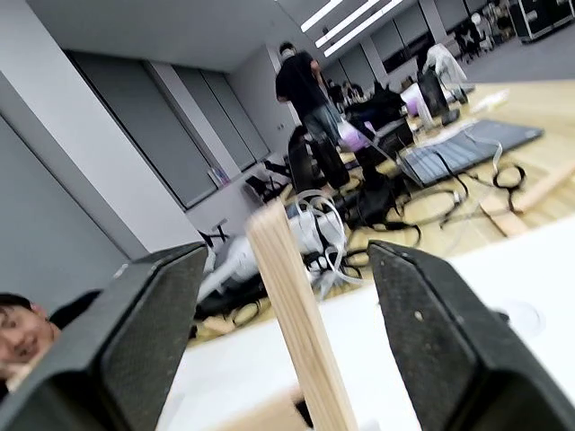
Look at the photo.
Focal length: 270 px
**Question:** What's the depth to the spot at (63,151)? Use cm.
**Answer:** 136.6

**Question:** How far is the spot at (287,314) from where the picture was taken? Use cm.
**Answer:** 13.3

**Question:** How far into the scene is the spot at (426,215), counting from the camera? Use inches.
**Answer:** 20.8

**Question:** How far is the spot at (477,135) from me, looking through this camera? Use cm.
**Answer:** 69.9

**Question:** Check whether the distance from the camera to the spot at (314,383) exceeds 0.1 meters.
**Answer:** yes

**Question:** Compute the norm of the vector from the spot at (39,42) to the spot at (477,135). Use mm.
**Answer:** 2113

